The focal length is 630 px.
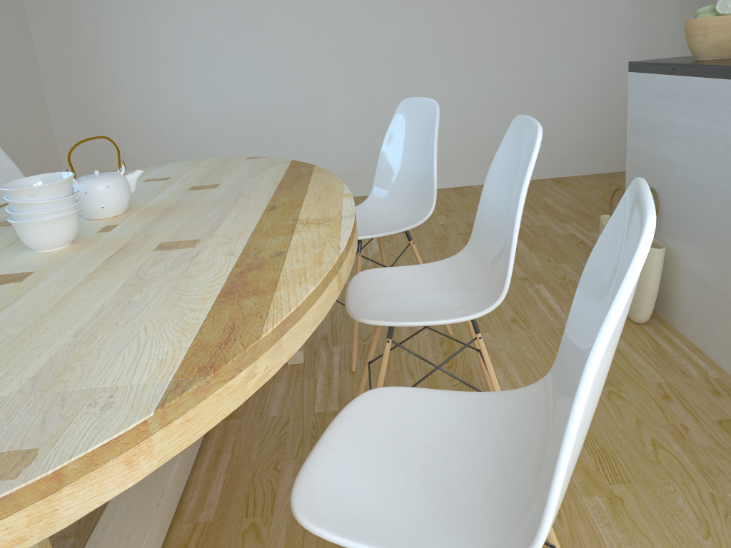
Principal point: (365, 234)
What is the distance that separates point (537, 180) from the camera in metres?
4.89

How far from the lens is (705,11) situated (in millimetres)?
2161

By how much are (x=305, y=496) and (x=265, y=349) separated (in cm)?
23

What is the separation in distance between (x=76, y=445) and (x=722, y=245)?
6.39 feet

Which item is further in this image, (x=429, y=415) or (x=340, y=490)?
(x=429, y=415)

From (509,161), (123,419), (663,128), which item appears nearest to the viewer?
(123,419)

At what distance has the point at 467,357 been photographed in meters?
2.27

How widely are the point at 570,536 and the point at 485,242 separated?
0.74m

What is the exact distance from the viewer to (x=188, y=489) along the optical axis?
5.60 feet

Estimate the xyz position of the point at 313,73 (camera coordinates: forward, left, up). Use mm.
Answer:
(4677, 383, 1187)

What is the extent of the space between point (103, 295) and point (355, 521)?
1.86ft

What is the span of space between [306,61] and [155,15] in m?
1.12

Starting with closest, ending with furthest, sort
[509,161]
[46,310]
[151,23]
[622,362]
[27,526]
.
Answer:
[27,526], [46,310], [509,161], [622,362], [151,23]

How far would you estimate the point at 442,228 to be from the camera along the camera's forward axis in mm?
3871

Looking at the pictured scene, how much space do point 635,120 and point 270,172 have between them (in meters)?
1.47

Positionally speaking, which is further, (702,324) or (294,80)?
(294,80)

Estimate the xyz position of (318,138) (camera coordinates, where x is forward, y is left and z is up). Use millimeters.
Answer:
(4811, 356, 732)

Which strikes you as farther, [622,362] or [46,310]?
[622,362]

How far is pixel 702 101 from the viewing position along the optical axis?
6.61 feet

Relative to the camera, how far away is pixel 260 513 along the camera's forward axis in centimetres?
159

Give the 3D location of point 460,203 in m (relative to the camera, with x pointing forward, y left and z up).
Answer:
(4.42, -0.67, 0.21)

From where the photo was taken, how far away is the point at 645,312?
2334 millimetres

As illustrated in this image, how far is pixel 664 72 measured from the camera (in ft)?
7.35
